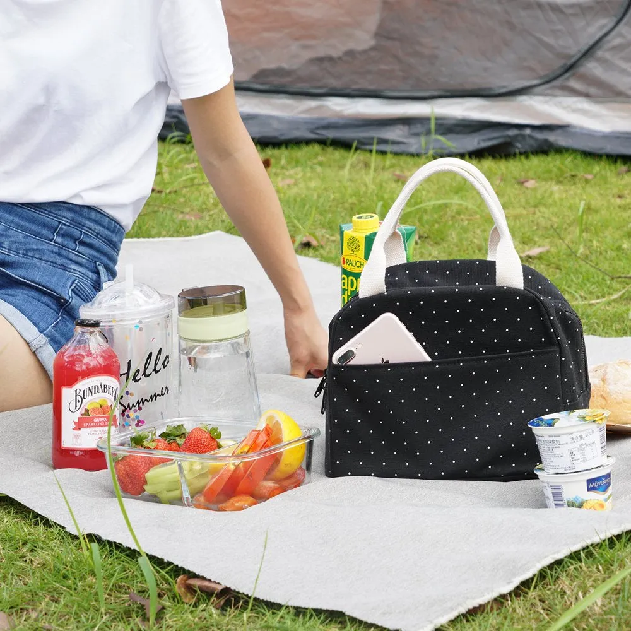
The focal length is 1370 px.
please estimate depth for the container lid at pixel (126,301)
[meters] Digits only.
1.53
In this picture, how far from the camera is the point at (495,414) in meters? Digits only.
1.43
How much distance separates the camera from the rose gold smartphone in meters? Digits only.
1.44
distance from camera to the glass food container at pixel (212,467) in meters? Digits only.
1.38
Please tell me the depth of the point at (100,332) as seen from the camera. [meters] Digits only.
1.48
